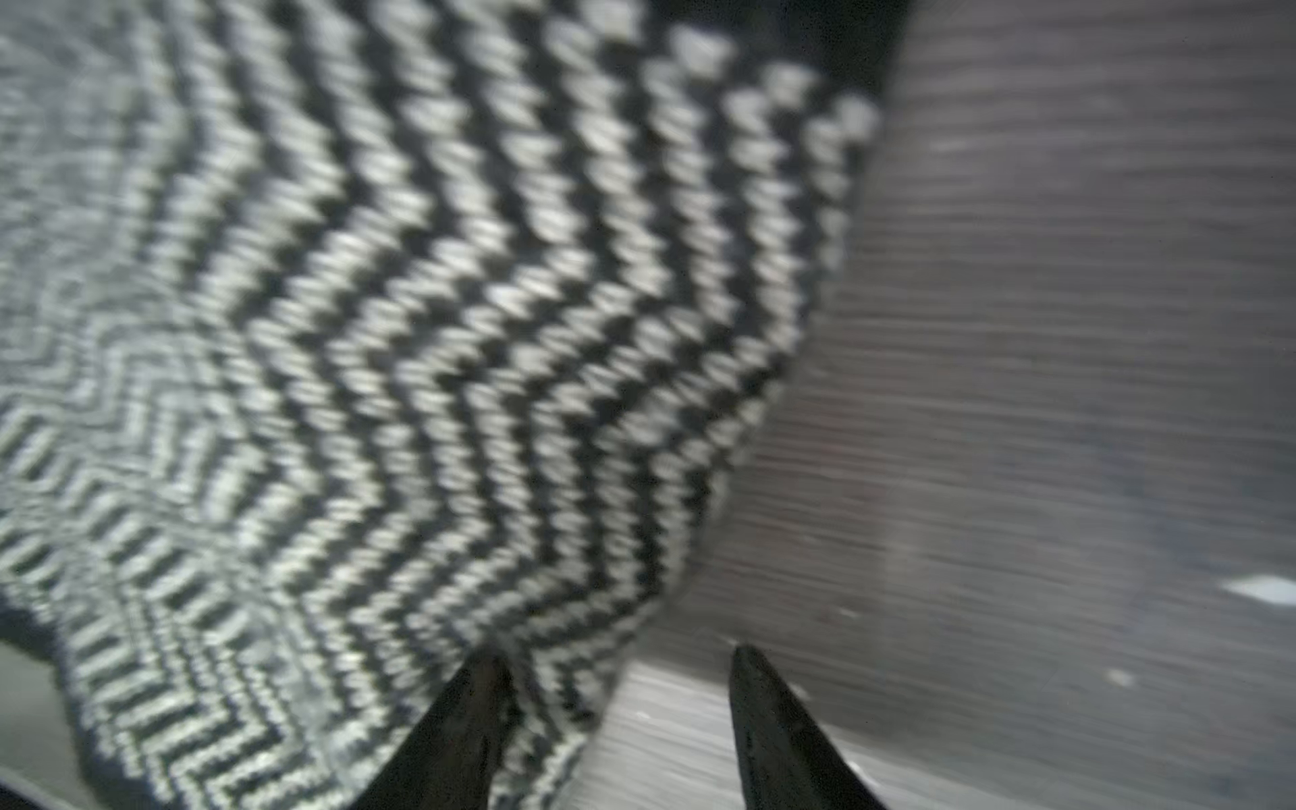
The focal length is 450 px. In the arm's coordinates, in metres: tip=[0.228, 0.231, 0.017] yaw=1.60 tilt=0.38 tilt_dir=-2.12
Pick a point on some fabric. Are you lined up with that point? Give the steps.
Fabric: at (416, 262)
Going straight down, the gripper lands at: (640, 652)
Gap right in the picture ≈ -0.023 m
Gap up in the picture ≈ 0.075 m
Picture right, in the arm's axes = (cos(yaw), sin(yaw)) = (cos(1.60), sin(1.60)) = (-0.029, 1.000)
Picture up, in the arm's axes = (-sin(yaw), cos(yaw)) = (-1.000, -0.029)
Move = gap right * picture right + gap up * picture up = -0.023 * (-0.029, 1.000) + 0.075 * (-1.000, -0.029) = (-0.074, -0.025) m
Goal = tip + move = (0.228, 0.231) + (-0.074, -0.025) = (0.154, 0.206) m
Length of the move = sqrt((-0.074)^2 + (-0.025)^2) = 0.078 m
Lined up (within 0.02 m)? 0.078 >= 0.02, so no
